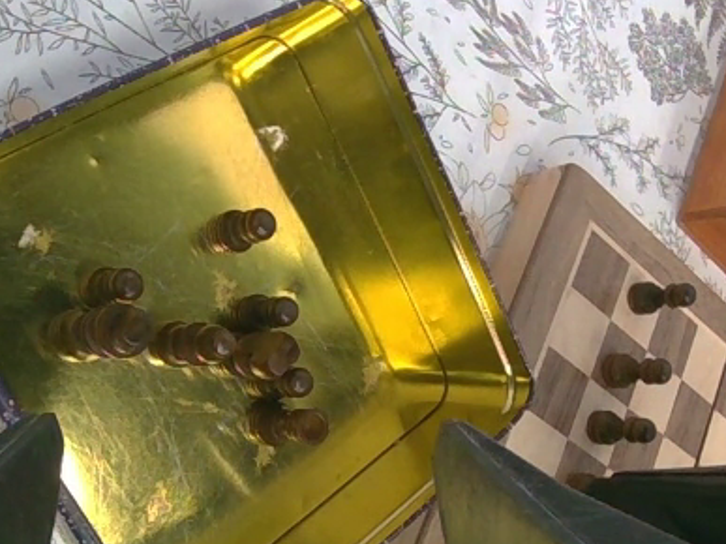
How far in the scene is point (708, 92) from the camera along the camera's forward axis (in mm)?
493

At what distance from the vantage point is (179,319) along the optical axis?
0.282m

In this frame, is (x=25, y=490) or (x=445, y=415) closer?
(x=25, y=490)

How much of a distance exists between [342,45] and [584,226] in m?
0.156

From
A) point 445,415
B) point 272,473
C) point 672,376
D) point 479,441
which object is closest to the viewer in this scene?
point 479,441

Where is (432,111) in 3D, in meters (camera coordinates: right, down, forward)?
(0.029, -0.070, 0.367)

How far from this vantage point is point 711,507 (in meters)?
0.296

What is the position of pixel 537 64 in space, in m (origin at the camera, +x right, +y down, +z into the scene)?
(0.082, -0.099, 0.410)

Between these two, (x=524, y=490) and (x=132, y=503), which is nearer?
(x=524, y=490)

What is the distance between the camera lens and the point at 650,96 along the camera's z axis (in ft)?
1.514

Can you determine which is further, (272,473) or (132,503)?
(272,473)

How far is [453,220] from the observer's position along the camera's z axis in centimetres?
29.8

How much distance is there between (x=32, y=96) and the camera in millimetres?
263

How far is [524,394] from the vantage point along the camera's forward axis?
31.2cm

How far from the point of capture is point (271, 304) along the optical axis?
28.5 centimetres

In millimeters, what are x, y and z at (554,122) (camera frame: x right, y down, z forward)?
(91, -72, 414)

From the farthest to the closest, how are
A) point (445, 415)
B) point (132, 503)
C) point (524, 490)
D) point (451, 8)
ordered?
point (451, 8)
point (445, 415)
point (132, 503)
point (524, 490)

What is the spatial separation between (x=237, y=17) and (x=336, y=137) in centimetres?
6.1

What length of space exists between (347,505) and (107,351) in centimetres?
10.8

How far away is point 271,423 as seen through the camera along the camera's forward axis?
290 millimetres

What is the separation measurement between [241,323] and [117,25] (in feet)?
0.377

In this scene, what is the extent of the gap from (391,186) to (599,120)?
0.174 m

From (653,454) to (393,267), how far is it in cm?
17.3
